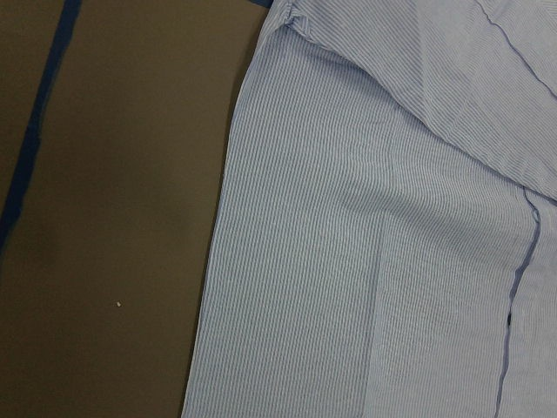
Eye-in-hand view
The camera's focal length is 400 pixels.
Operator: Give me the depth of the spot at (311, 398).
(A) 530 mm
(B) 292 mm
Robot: (B)
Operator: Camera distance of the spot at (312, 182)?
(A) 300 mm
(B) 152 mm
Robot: (A)
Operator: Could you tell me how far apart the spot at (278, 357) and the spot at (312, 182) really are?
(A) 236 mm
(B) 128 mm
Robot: (B)
